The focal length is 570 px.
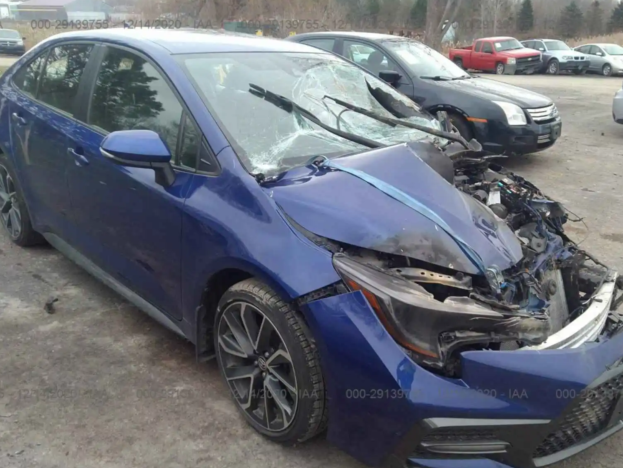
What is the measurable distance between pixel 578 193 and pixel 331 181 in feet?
16.5

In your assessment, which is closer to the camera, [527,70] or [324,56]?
[324,56]

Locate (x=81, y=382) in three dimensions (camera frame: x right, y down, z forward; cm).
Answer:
(-118, 76, 298)

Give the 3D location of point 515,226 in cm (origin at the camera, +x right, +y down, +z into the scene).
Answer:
(108, -4, 298)

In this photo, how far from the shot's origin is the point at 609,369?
6.56 ft

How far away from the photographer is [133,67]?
10.5 ft

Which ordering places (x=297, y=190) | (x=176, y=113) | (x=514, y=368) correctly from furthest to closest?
(x=176, y=113)
(x=297, y=190)
(x=514, y=368)

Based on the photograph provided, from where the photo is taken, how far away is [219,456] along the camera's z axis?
2.48m

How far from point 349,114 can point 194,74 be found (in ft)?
3.00

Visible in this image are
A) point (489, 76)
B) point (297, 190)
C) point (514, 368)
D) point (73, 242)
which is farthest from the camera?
point (489, 76)

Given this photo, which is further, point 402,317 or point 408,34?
point 408,34

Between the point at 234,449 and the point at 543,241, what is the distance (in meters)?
1.79

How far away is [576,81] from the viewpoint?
20943 mm

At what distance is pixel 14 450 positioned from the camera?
251 centimetres

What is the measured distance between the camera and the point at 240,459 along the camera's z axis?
2.46 metres

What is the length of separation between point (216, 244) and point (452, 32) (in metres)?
44.4

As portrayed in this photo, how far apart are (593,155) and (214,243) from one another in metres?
7.75

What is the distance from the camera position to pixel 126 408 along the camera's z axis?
279cm

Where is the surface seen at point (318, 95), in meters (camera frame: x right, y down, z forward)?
(0.04, -0.80, 3.33)

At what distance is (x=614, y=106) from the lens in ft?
32.6

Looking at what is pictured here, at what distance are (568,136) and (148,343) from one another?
30.0 feet

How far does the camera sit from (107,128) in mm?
3287

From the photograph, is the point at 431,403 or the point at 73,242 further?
the point at 73,242
